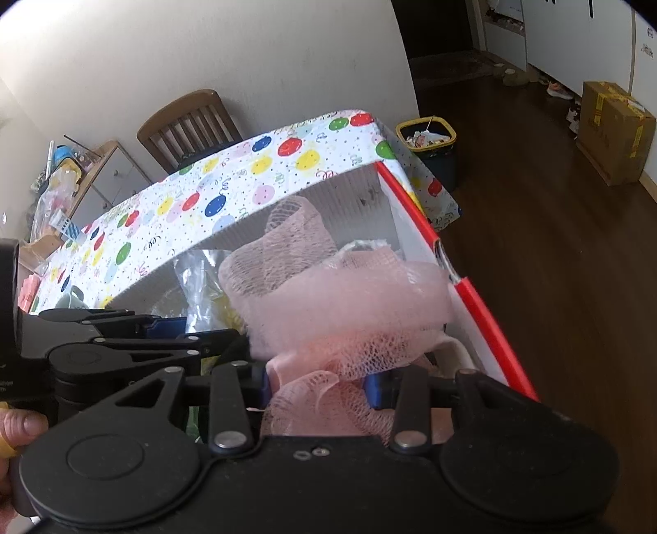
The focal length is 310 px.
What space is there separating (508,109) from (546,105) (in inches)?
12.60

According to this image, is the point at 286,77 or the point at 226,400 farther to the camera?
the point at 286,77

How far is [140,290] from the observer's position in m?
0.231

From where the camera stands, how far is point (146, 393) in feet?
0.267

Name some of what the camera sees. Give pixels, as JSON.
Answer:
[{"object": "pink mesh sponge", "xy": [341, 296]}]

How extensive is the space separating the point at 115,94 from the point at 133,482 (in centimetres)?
139.3

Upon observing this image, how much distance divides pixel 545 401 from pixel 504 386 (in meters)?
0.911

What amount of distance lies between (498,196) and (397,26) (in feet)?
2.631

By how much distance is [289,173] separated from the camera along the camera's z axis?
409 millimetres

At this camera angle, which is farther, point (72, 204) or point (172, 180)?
point (72, 204)

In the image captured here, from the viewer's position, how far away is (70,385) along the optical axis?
0.304 ft

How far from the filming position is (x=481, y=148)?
51.13 inches

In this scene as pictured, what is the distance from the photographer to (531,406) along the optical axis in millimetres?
67

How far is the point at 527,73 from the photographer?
1442mm

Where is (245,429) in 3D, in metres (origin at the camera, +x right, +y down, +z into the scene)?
(-0.018, 0.035, 0.065)

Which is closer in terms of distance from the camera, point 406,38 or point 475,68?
point 475,68

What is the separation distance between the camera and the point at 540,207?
1.019 metres

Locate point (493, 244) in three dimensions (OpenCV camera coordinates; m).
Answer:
(0.637, -0.133, 1.016)
